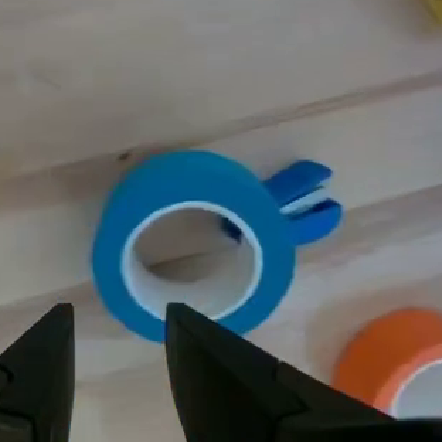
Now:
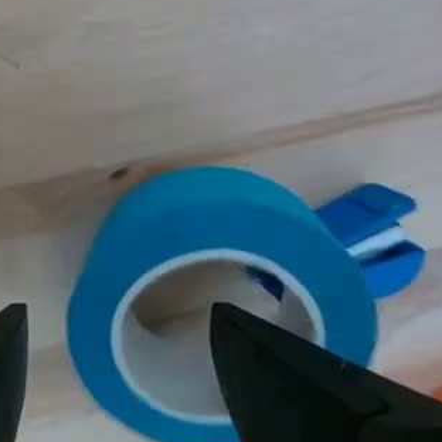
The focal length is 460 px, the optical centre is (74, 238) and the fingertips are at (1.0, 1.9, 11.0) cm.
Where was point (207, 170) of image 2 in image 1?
[186, 154]
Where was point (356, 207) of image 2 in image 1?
[292, 177]
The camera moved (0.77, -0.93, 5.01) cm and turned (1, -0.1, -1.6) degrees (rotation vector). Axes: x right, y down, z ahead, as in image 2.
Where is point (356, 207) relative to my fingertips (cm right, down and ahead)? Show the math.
Same point in image 1: (292, 177)
Lens distortion: small
Without the rotation = (292, 177) rotated by (-1, 0.1, 1.6) degrees = (294, 191)
Parallax in x = 294 − 356 = -62 px
Pixels from centre = 294 − 74 = 220 px
Depth = (focal length × move right − pixels from centre × move ahead) / parallax = (460 × 0.77 − 220 × 5.01) / (-62) = (354.2 − 1102.2) / (-62) = -748 / (-62) = 12.1 cm
Right of the camera = (x − centre x) × depth / focal length = (356 − 74) × 12.1 / 460 = 7.4 cm
Down from the camera = (y − centre y) × depth / focal length = (207 − 238) × 12.1 / 460 = -0.8 cm
From the fingertips = (right, down, depth) − fingertips = (7.4, -0.8, 12.1) − (1.0, 1.9, 11.0) = (6.4, -2.7, 1.1) cm
Would the fingertips close on that exact spot? no
